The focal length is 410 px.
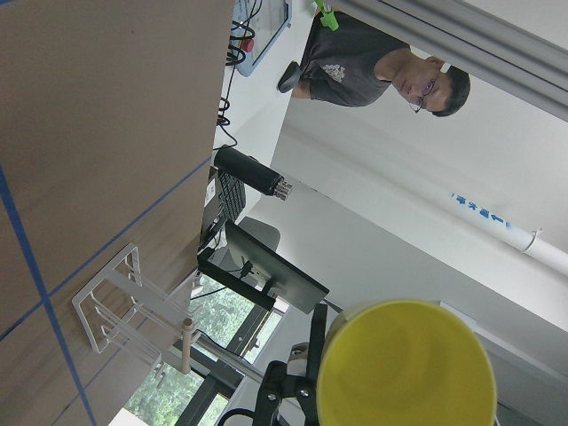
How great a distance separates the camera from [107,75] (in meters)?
0.450

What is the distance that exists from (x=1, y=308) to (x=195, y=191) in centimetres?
42.6

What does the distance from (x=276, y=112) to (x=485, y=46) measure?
1012mm

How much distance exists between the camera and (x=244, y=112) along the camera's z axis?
1.159 metres

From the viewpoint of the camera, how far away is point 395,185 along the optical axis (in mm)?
2622

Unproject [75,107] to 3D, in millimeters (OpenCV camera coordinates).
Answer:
(-218, -113, 431)

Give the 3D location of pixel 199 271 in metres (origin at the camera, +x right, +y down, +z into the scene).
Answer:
(-0.262, 0.171, 1.268)

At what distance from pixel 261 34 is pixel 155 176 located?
0.457 meters

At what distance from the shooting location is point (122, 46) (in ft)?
1.467

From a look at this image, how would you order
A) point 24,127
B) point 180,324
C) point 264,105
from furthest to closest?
point 264,105 → point 180,324 → point 24,127

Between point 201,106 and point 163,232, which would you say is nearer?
point 201,106

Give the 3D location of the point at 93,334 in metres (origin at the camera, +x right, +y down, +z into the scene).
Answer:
(-0.350, 0.218, 0.756)

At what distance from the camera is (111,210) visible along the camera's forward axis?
23.63 inches

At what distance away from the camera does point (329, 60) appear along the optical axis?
5.176 ft

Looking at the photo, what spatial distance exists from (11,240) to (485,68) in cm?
57.1

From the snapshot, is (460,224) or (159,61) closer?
(159,61)

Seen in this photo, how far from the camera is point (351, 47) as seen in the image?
1.520 m

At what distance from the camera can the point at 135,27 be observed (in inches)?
17.69

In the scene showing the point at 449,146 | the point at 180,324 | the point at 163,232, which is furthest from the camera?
the point at 449,146

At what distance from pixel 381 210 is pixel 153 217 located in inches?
76.29

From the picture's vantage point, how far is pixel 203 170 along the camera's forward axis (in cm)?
83.4

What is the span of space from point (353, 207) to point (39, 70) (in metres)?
2.197

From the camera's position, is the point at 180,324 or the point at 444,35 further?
the point at 180,324
